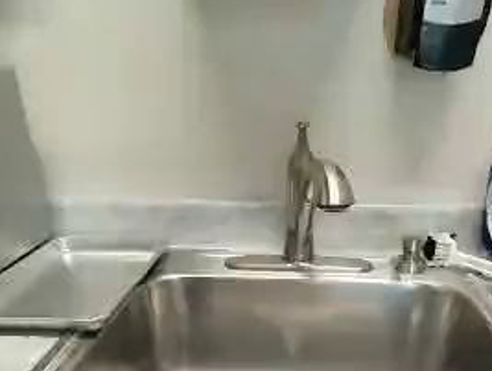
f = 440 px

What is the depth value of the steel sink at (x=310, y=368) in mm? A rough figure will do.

736 millimeters

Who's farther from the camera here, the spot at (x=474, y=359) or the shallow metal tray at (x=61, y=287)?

the shallow metal tray at (x=61, y=287)

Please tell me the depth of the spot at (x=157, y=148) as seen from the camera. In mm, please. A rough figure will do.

871 millimeters

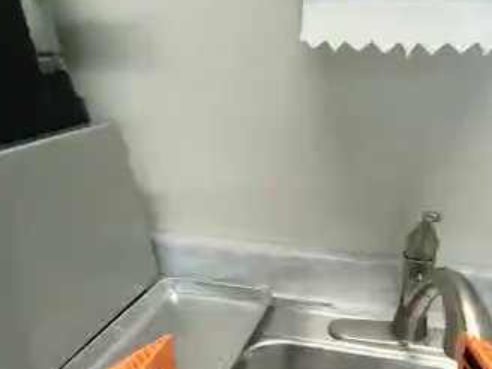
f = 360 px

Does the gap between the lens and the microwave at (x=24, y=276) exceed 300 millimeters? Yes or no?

yes

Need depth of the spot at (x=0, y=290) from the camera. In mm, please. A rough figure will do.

446 millimeters

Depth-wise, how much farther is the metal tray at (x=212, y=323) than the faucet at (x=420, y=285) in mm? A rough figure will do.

191 millimeters

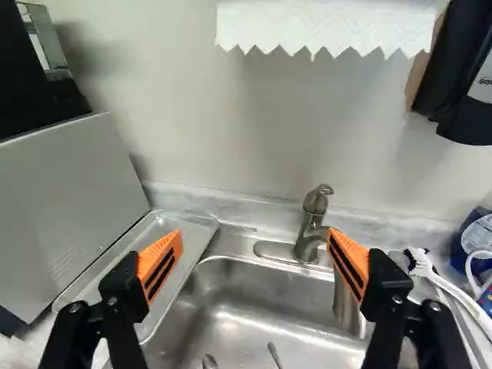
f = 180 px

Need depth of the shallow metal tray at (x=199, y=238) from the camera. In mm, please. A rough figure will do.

513 millimeters

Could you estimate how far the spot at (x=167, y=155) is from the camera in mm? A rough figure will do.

532 millimeters

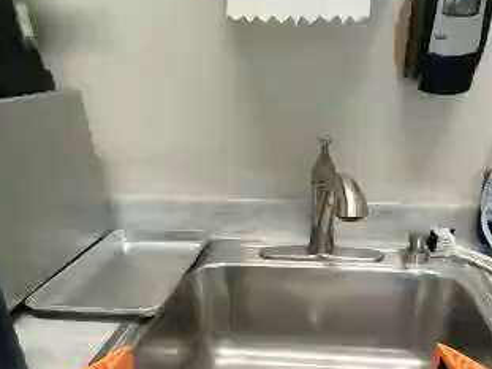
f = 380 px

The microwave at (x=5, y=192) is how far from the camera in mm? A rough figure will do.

602 millimeters

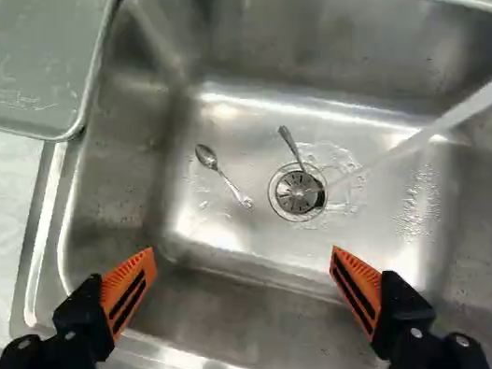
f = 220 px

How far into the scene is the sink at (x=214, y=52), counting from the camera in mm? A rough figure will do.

368 millimeters

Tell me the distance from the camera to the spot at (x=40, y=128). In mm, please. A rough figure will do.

228 millimeters

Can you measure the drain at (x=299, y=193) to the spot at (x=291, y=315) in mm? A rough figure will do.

215 millimeters

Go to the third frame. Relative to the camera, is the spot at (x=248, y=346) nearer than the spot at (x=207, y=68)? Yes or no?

no

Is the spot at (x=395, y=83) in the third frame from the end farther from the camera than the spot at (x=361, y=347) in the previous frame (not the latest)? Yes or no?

no

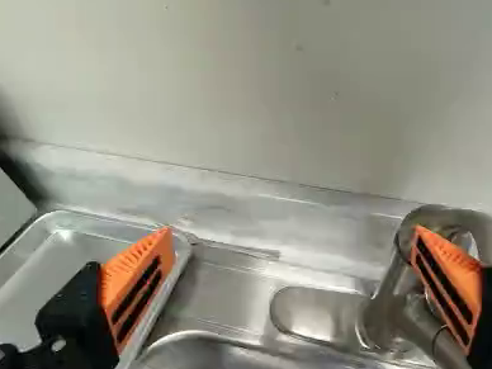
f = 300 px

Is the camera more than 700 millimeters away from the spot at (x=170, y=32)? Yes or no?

no

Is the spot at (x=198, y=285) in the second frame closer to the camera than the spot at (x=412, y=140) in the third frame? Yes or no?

no

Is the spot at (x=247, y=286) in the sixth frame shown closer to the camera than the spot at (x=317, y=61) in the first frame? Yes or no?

yes

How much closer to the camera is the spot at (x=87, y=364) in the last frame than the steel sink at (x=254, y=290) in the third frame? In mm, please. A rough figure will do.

384 millimeters

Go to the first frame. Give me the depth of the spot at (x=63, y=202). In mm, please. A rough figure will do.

887 millimeters

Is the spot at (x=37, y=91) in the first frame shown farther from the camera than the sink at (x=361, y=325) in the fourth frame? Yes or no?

yes

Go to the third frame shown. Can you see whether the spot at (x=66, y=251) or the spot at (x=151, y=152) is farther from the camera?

the spot at (x=151, y=152)

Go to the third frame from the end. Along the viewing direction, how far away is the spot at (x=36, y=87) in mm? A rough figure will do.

737 millimeters

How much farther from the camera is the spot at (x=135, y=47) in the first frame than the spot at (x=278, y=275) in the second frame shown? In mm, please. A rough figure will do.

173 millimeters

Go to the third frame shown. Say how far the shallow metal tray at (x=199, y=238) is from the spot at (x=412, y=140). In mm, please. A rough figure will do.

546 millimeters

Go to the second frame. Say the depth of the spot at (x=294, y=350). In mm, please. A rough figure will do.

541 millimeters

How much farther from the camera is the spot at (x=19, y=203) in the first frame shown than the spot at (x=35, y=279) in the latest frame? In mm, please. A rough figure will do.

340 millimeters

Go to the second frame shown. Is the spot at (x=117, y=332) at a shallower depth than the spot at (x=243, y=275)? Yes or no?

yes

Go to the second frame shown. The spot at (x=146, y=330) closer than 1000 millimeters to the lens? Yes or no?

yes

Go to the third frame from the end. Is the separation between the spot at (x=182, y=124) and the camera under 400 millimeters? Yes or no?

no

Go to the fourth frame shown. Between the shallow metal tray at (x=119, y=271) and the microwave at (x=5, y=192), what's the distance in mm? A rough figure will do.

234 millimeters

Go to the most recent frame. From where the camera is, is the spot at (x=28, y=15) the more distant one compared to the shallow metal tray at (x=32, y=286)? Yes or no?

no

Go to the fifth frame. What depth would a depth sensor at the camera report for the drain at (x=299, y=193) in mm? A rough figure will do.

433 millimeters

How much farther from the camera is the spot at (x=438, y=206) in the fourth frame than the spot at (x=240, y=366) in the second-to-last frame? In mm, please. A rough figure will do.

577 millimeters

